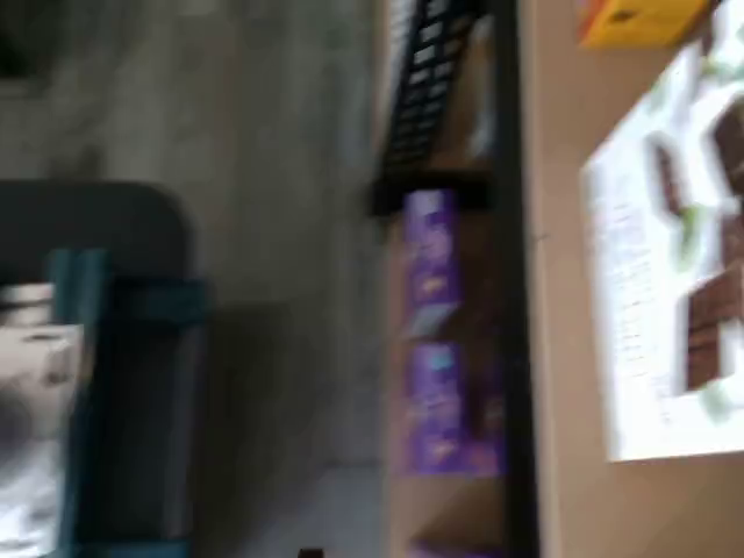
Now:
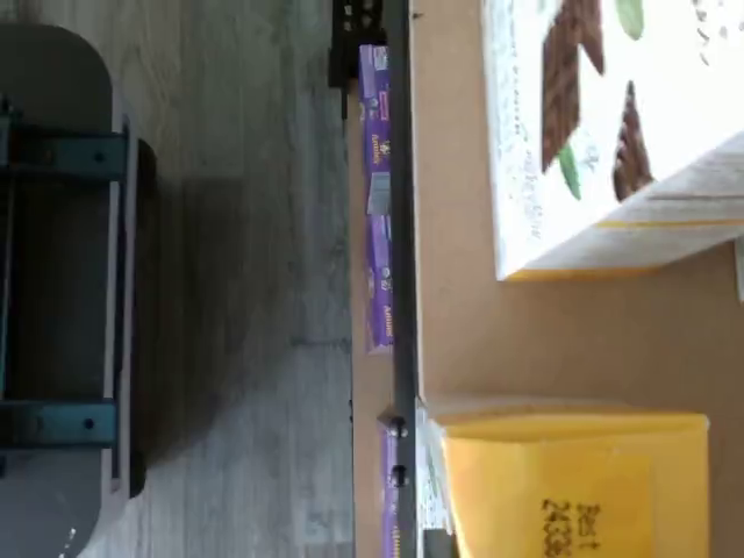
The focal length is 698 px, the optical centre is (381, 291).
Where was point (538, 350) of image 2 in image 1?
[653, 524]
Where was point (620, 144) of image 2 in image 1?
out of view
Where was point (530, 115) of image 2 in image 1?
[665, 344]
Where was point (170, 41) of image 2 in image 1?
[218, 176]
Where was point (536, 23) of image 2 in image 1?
[672, 278]
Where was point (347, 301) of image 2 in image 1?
[377, 423]
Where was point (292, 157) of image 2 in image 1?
[328, 284]
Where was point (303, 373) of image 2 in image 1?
[334, 495]
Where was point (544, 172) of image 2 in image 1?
[685, 395]
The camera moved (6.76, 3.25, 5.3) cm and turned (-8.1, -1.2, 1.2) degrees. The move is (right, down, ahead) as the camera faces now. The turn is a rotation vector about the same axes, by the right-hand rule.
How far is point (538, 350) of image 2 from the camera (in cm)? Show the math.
In image 1: (653, 524)
Lens distortion: small
Without the rotation = (653, 524) rotated by (8.1, 1.2, -1.2) degrees = (664, 414)
Shift in x = 664 - 538 = 126 px
Pixels from centre = 664 - 381 = 283 px
Depth = (focal length · move right - pixels from centre · move ahead) / shift = (698 · 6.76 - 283 · 5.3) / 126 = (4718.48 - 1499.9) / 126 = 3218.58 / 126 = 25.5 cm
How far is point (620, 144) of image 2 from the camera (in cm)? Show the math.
In image 1: out of view, so can't triangulate
Estimated depth ≈ 14.8 cm
